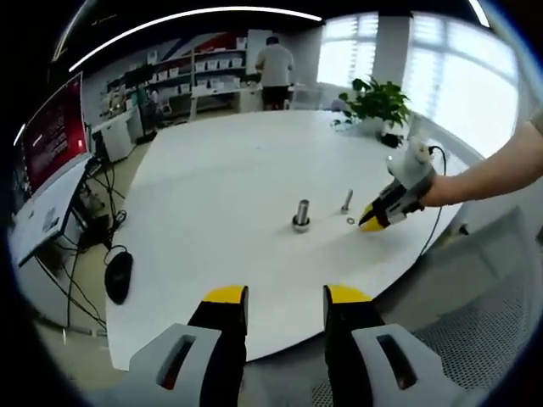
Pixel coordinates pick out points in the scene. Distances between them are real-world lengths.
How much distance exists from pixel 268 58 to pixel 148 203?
8.278 ft

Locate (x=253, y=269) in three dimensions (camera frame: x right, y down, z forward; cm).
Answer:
(-5.0, 10.5, 28.9)

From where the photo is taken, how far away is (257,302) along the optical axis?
246 mm

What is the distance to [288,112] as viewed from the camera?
1.125m

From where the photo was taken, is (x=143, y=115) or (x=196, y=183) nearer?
(x=196, y=183)

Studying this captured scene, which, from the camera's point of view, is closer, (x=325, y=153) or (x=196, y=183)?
(x=196, y=183)

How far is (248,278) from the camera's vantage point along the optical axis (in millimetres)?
276

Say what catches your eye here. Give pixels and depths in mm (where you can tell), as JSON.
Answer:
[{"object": "stud", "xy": [301, 214], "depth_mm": 334}, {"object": "bench", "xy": [212, 178], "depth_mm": 477}, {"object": "person", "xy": [273, 68], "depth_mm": 1958}, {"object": "potted plant", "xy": [377, 103], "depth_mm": 737}, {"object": "black mouse", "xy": [118, 276]}, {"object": "loose bolt", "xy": [348, 201], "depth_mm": 385}]

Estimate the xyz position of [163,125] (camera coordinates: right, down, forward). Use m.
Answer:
(-2.801, -1.927, 3.224)

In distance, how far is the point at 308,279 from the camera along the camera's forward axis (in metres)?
0.280

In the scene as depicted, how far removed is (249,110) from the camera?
2.613m

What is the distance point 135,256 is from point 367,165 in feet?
2.450

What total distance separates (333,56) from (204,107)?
11.072 ft

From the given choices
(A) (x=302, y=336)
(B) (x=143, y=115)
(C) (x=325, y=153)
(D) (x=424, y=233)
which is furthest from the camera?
(B) (x=143, y=115)

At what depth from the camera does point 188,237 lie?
1.064 feet

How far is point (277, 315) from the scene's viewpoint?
232 mm

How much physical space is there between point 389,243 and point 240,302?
36.2 centimetres

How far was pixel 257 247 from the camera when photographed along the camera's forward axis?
0.323 metres
